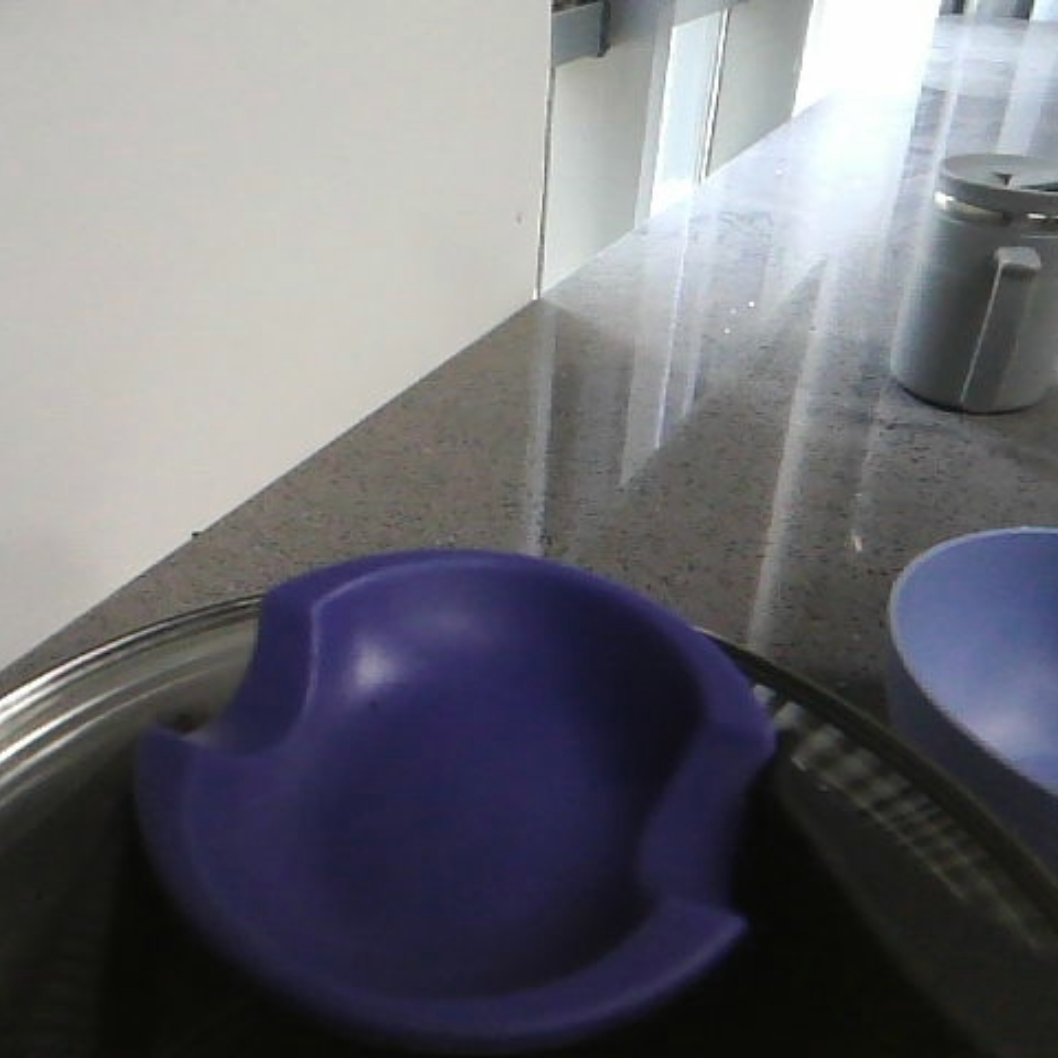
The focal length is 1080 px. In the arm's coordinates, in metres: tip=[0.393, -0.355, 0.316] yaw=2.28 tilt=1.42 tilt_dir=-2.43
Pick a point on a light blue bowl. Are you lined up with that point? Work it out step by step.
Light blue bowl: at (1026, 629)
Going straight down, the gripper lands at: (454, 793)
Gap right in the picture ≈ 0.195 m
Gap up in the picture ≈ 0.217 m
Picture right, in the arm's axes = (cos(yaw), sin(yaw)) = (cos(2.28), sin(2.28)) = (-0.651, 0.759)
Picture up, in the arm's axes = (-sin(yaw), cos(yaw)) = (-0.759, -0.651)
Move = gap right · picture right + gap up · picture up = 0.195 · (-0.651, 0.759) + 0.217 · (-0.759, -0.651) = (-0.292, 0.007) m
Goal = tip + move = (0.393, -0.355) + (-0.292, 0.007) = (0.101, -0.348) m
Distance to move = √((-0.292)² + 0.007²) = 0.292 m
Lined up (within 0.02 m)? 0.292 ≥ 0.02, so no
